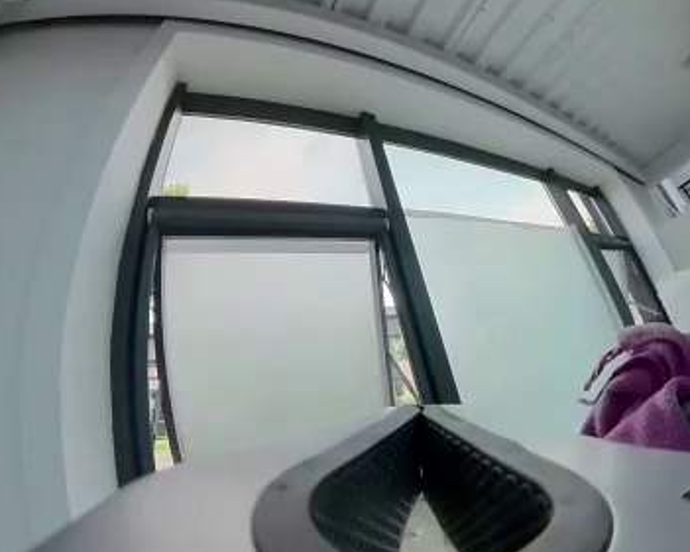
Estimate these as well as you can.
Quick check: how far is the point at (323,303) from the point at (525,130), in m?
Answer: roughly 1.697 metres
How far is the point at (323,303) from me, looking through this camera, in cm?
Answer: roughly 111.9 centimetres
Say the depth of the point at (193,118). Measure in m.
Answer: roughly 1.215 metres
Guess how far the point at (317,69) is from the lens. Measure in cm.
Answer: roughly 117.4 centimetres
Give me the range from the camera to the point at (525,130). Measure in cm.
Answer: roughly 158.1 centimetres
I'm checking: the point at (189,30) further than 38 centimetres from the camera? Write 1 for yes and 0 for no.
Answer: 1
